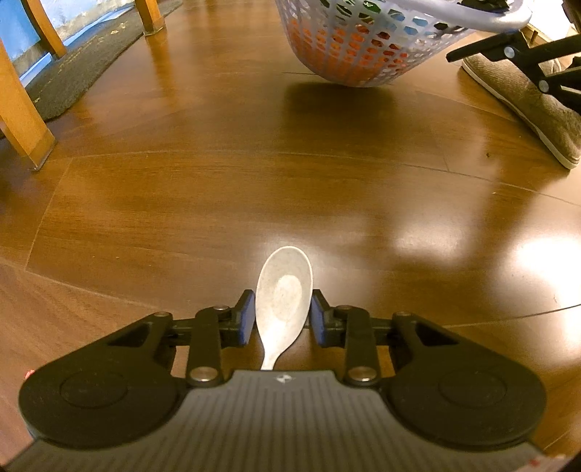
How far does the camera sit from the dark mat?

404 millimeters

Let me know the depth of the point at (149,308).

174 millimeters

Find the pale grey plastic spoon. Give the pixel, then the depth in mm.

(284,294), 151 millimeters

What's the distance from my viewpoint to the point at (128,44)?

417 millimeters

